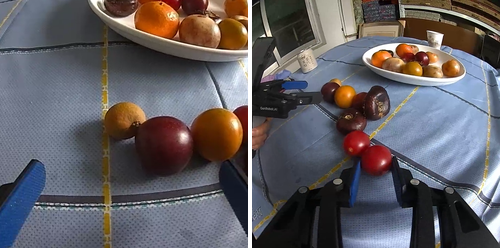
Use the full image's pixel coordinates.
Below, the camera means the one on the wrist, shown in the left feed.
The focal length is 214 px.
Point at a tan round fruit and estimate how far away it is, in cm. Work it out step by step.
Position in the image: (124, 119)
Opposite edges: (110, 138), (134, 103)
Size in pixels = sqrt((134 - 110)^2 + (138 - 103)^2) = 42 px
Physical size ≈ 3.0 cm
Depth = focal length * physical size / size in pixels = 214 * 3.0 / 42 = 15.3 cm
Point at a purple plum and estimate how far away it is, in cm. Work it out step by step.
Position in the image: (164, 145)
Opposite edges: (157, 116), (171, 174)
Size in pixels = sqrt((171 - 157)^2 + (174 - 116)^2) = 60 px
Physical size ≈ 3.8 cm
Depth = focal length * physical size / size in pixels = 214 * 3.8 / 60 = 13.6 cm
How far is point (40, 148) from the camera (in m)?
0.149
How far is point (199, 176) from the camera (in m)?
0.142
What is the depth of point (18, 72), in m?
0.199
